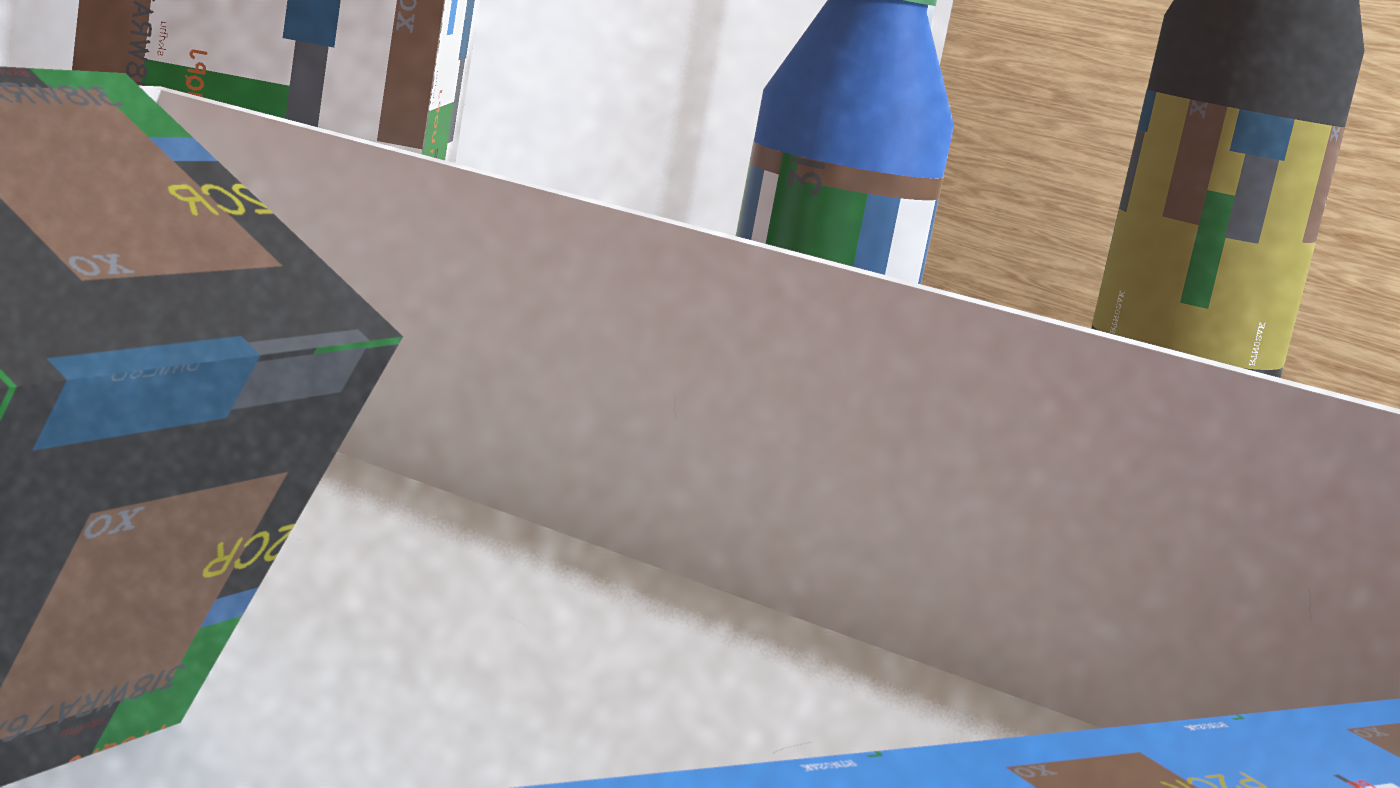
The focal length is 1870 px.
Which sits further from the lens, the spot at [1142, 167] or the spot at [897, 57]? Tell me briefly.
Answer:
The spot at [1142, 167] is the more distant one.
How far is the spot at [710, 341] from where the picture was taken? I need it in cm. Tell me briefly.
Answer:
I'd say 38.4 cm.
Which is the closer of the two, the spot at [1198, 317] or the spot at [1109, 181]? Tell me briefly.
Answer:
The spot at [1198, 317], it seems.
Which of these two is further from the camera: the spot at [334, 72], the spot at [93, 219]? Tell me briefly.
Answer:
The spot at [334, 72] is farther.
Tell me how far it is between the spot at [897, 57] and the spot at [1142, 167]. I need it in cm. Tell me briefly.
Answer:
Best guess: 11.9 cm.
